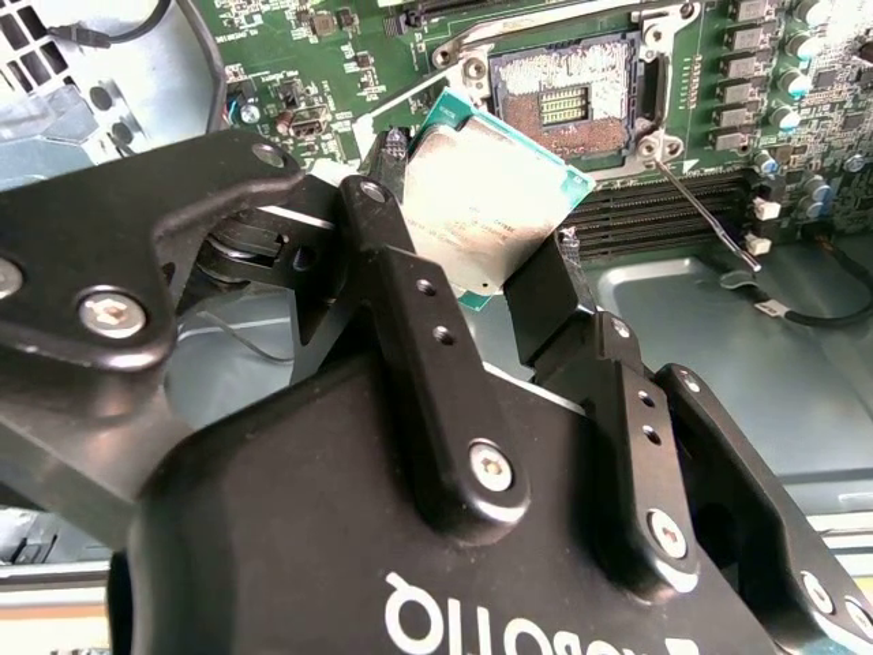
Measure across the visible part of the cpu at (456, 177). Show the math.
Real size ≈ 4.5 cm
Endpoints: (413, 139), (535, 248)
Apparent size = √((535 − 413)² + (248 − 139)²) = 164 px
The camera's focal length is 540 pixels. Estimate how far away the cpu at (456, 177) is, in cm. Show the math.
Distance from the camera = focal length × real size ÷ apparent size = 540 × 4.5 ÷ 164 = 14.8 cm
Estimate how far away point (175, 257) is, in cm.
8.3
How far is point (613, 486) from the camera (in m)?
0.081
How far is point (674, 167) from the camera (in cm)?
24.6
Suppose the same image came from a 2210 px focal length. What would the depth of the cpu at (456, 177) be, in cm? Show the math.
Distance from the camera = focal length × real size ÷ apparent size = 2210 × 4.5 ÷ 164 = 60.6 cm
